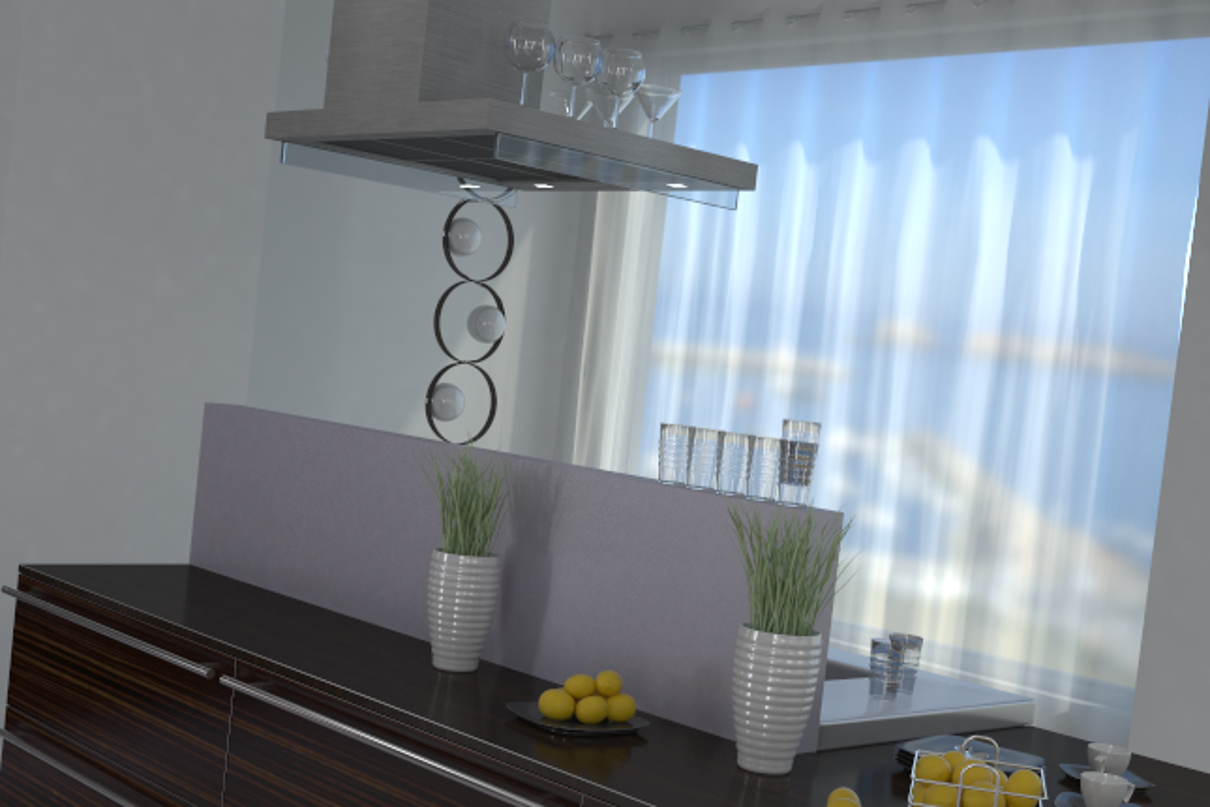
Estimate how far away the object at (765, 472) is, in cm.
314.0
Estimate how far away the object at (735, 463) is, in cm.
319.7
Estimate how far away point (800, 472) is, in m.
3.048
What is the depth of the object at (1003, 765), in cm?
300.1
